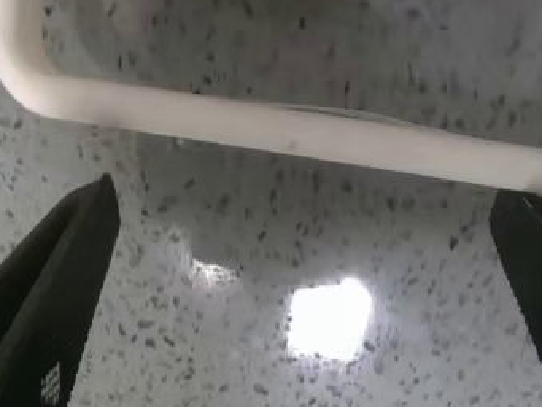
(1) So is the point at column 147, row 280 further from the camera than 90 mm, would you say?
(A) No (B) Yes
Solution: (B)
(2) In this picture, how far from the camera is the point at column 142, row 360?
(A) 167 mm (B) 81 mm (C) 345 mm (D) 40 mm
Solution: (A)
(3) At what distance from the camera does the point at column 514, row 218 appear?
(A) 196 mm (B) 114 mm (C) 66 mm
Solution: (B)
